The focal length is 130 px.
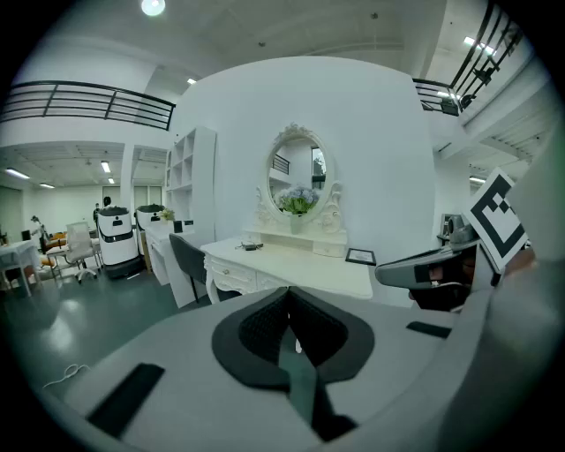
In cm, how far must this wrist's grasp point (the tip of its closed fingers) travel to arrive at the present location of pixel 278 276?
45.1

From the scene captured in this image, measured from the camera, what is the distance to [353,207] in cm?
75.1

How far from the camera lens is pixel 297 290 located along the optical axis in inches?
3.82

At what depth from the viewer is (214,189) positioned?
1391 mm

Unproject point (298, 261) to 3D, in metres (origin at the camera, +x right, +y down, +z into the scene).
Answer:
(0.072, 0.188, 0.652)

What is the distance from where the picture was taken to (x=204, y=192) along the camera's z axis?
4.291ft

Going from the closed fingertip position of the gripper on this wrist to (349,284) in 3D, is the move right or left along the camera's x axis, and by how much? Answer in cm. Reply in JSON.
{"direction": "right", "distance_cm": 23.1}

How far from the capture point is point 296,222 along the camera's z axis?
821mm

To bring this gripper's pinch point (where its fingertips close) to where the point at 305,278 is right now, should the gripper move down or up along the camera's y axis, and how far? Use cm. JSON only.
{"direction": "down", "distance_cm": 16.0}

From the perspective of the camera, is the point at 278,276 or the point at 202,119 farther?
the point at 202,119

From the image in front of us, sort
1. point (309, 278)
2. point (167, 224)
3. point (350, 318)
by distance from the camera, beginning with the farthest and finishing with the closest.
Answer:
point (167, 224) > point (309, 278) > point (350, 318)

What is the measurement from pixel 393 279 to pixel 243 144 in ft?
4.557

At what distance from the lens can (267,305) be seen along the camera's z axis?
0.252ft

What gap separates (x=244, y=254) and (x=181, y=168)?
1.651 metres

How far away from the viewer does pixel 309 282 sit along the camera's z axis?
1.561 feet

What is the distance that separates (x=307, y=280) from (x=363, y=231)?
0.493 m

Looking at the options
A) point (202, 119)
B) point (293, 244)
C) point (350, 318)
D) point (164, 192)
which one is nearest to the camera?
point (350, 318)

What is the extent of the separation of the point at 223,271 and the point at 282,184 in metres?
0.724

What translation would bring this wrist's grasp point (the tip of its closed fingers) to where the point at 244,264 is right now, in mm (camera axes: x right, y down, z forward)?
(-203, 145, 519)

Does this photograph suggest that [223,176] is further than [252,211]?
Yes

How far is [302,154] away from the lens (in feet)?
2.876

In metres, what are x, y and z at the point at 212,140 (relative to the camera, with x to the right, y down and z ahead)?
(-0.828, -0.961, 1.274)

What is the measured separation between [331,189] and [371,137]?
0.418 metres

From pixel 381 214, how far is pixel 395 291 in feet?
1.662

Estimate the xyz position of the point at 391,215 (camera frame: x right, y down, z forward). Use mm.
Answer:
(619, -50, 651)

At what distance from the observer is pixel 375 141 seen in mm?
632

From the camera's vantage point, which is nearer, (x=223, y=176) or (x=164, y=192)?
(x=223, y=176)
